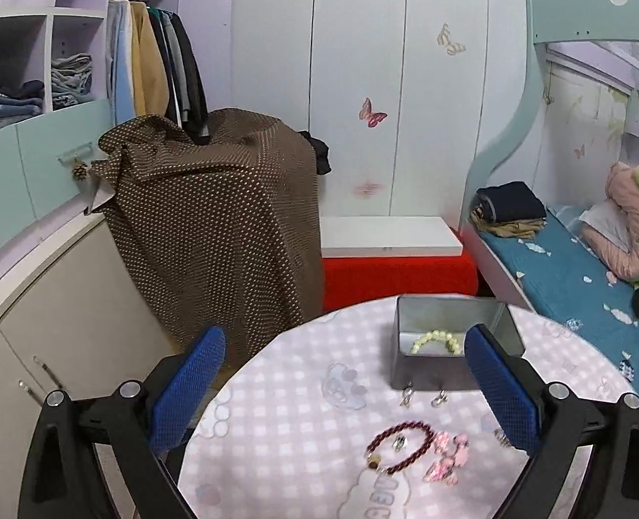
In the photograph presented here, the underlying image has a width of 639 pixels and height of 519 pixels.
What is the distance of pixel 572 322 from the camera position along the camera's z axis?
687mm

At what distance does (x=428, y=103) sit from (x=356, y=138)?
367 millimetres

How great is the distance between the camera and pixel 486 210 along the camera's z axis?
3.799ft

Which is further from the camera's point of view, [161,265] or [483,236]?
[483,236]

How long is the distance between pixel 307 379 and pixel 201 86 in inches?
47.14

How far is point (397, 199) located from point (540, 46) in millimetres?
1100

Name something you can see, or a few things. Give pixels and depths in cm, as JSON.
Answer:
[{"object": "tin", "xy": [508, 324], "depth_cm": 30.8}]

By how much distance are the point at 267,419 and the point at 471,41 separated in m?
1.50

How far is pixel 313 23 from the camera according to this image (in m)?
0.99

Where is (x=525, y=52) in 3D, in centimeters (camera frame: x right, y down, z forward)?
(95.5, -97.3, 93.3)

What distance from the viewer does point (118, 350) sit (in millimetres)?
681

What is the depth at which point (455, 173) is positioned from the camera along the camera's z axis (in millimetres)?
1307

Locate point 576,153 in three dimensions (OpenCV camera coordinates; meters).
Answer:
(1.404, -0.564, 1.147)

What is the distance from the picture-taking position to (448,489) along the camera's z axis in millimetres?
204

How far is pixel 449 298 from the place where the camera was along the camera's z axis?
34.4 cm

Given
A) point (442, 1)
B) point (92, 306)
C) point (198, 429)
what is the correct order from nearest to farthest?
1. point (198, 429)
2. point (92, 306)
3. point (442, 1)

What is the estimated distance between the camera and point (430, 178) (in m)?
1.33

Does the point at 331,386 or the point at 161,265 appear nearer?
the point at 331,386
